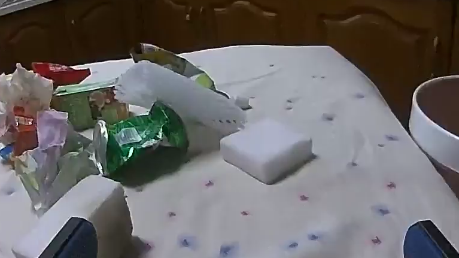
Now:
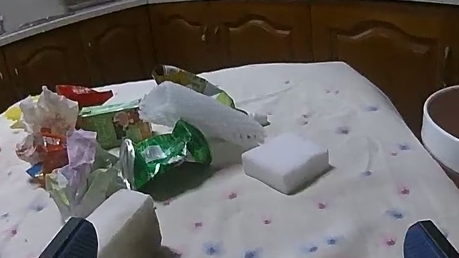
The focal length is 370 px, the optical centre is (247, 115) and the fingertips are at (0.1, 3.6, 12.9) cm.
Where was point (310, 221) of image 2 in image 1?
[291, 215]
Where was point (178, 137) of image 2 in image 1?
[154, 119]
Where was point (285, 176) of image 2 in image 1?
[266, 164]
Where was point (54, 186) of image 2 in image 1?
[24, 169]
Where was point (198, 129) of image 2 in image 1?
[175, 112]
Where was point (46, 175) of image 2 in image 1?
[17, 157]
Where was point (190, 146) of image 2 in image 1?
[166, 130]
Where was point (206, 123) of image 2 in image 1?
[184, 105]
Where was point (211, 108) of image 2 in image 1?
[190, 89]
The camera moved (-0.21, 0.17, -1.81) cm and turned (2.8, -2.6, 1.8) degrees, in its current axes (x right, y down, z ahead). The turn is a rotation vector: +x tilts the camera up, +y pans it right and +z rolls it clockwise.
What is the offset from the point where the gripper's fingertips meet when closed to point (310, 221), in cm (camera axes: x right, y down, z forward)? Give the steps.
Same point in image 1: (291, 215)
Lens distortion: too large to triangulate
Depth ~ 25.9 cm
Right of the camera ~ 4.6 cm
Down from the camera ~ 7.8 cm
Offset = (right, down, depth) - fingertips = (4.6, 7.8, 25.9) - (0.1, 3.6, 12.9) = (4.5, 4.2, 13.0) cm
Between the fingers? no
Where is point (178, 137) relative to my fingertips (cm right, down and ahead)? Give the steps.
Same point in image 1: (154, 119)
Lens distortion: small
Without the rotation = (154, 119) rotated by (-2.8, 2.6, -1.8) degrees = (172, 140)
Parallax in x = 172 - 178 = -6 px, too small to triangulate
Depth ~ 33.7 cm
Right of the camera ~ -6.4 cm
Down from the camera ~ 2.1 cm
Offset = (right, down, depth) - fingertips = (-6.4, 2.1, 33.7) - (0.1, 3.6, 12.9) = (-6.5, -1.5, 20.8) cm
Between the fingers? no
